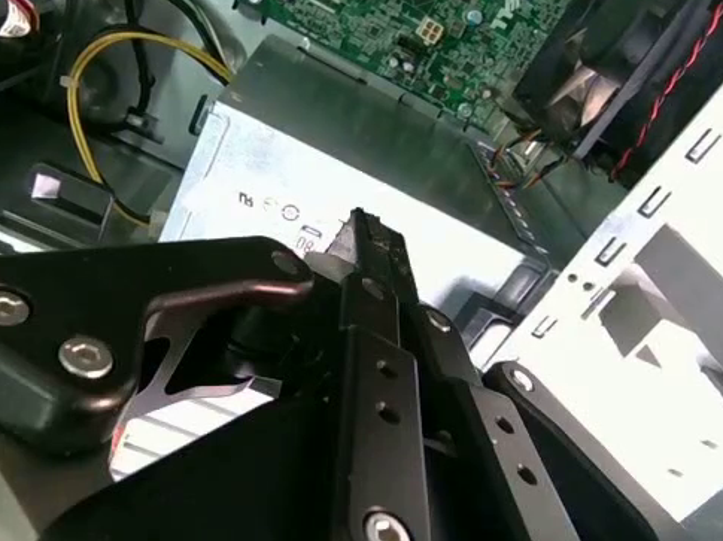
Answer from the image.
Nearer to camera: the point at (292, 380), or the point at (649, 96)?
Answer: The point at (292, 380).
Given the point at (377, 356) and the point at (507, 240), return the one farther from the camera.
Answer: The point at (507, 240).
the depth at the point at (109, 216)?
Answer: 22.5 cm.
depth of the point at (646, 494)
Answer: 10.2 cm.
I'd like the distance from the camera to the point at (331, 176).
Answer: 21.5 cm.
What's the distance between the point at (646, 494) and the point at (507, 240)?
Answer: 14.2 cm.
